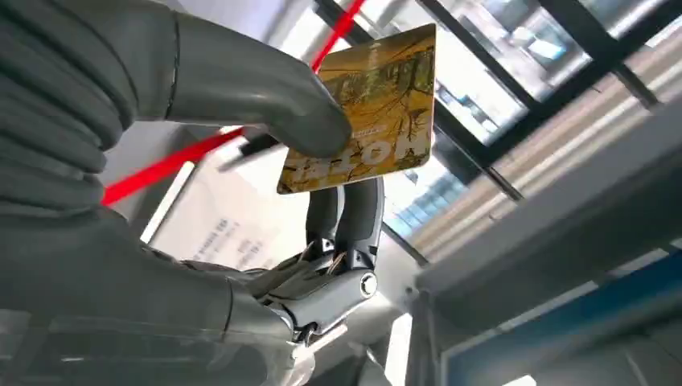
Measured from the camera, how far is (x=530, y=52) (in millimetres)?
3068

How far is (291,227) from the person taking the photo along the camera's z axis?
3297 mm

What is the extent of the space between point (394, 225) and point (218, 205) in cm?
208.8

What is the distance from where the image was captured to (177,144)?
3176 mm

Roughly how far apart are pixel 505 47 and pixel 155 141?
10.258ft

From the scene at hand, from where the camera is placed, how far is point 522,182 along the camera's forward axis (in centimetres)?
349.7

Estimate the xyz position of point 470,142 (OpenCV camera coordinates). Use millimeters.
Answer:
(1285, -525, 3457)

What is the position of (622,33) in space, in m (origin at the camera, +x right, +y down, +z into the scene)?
(2.193, -1.270, 2.696)

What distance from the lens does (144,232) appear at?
11.906 ft

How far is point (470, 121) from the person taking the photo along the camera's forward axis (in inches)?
135.42

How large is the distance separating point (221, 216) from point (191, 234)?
44.1cm

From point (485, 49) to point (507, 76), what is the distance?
31.9cm

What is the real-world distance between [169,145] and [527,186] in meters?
3.467

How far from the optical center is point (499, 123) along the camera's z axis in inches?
132.30

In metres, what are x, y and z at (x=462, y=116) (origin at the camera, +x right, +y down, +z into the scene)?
(1.202, -0.788, 3.448)

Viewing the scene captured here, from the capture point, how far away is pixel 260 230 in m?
3.374

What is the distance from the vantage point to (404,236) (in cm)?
431.2
